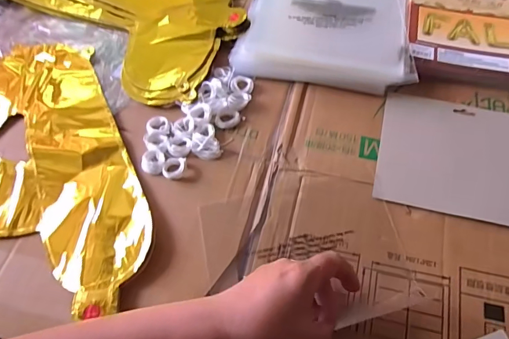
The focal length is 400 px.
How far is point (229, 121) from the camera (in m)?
0.48
